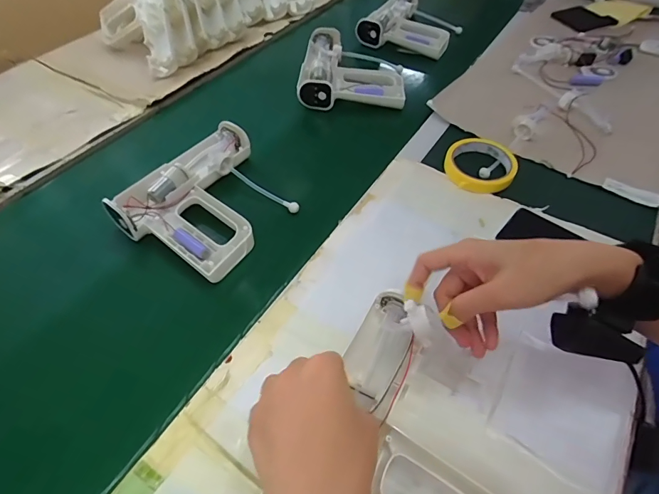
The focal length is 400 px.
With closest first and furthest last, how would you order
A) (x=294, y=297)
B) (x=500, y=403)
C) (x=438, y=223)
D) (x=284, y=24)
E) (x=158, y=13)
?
(x=500, y=403)
(x=294, y=297)
(x=438, y=223)
(x=158, y=13)
(x=284, y=24)

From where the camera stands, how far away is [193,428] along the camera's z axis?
0.347 meters

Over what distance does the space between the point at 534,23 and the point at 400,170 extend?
54.9cm

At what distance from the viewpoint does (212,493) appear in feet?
1.039

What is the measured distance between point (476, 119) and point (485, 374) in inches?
16.33

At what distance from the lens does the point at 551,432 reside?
0.353m

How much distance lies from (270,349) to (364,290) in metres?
0.121

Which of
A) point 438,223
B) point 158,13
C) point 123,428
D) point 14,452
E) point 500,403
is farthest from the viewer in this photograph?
point 158,13

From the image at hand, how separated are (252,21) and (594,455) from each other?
977mm

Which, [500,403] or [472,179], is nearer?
[500,403]

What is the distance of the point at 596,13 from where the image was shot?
85.1 centimetres

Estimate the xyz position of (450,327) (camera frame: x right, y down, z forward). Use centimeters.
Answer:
(9.9, 6.5, 32.9)

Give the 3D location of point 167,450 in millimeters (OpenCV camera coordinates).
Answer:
(-136, 171, 337)

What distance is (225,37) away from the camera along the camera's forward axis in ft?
2.718

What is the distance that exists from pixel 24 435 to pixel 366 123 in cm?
71.8

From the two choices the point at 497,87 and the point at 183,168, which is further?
the point at 497,87

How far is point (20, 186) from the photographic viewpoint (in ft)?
1.850

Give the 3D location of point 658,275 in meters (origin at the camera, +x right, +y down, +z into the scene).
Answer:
(0.236, 0.021, 0.289)

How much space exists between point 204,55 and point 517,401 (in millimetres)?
831

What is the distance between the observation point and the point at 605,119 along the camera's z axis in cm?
61.7

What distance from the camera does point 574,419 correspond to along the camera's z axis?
361 mm

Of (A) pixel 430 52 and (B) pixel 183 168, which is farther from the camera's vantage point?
(A) pixel 430 52

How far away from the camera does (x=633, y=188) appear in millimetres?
539
